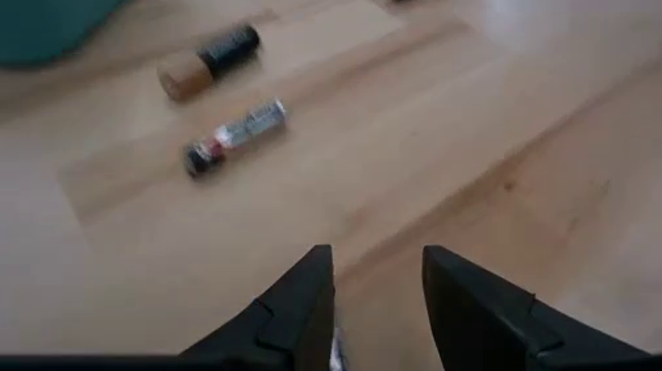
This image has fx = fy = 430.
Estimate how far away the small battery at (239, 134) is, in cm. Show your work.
Real size ≈ 4.3 cm
Edges: (186, 165), (284, 109)
Size in the image = √((284 − 186)² + (165 − 109)²) = 113 px
Depth = focal length × real size / size in the image = 430 × 4.3 / 113 = 16.4 cm
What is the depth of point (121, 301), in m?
0.124
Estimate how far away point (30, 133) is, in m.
0.168
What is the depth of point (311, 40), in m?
0.213
